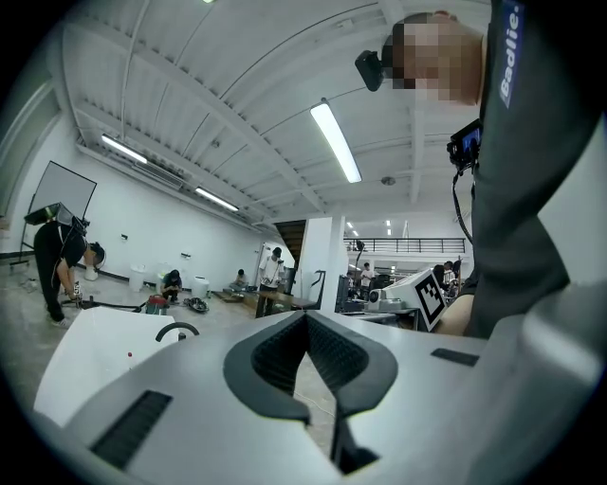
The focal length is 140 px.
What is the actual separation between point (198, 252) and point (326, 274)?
3.894 meters

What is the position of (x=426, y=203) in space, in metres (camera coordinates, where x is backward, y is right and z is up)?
(-2.176, 2.315, 0.731)

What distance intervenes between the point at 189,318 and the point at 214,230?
306.2cm

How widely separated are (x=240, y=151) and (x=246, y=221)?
320.4 centimetres

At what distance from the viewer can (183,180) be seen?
269.0cm

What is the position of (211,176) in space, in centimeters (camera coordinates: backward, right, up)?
(-277.8, -210.1, 149.0)

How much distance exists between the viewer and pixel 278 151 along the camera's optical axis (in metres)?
2.042

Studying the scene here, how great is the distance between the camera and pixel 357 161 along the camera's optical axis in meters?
1.958

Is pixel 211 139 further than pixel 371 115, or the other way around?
pixel 211 139

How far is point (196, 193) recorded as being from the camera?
373.5 centimetres

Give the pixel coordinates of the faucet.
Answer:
(177, 324)

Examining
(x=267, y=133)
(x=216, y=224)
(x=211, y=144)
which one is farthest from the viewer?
(x=216, y=224)

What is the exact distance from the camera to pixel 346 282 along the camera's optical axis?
3980 millimetres

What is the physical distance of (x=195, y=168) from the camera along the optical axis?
2445 mm

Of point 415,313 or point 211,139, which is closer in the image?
point 415,313

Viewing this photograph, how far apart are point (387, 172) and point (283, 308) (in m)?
3.612

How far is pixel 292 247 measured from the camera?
5148 mm

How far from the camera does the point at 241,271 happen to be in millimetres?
4716
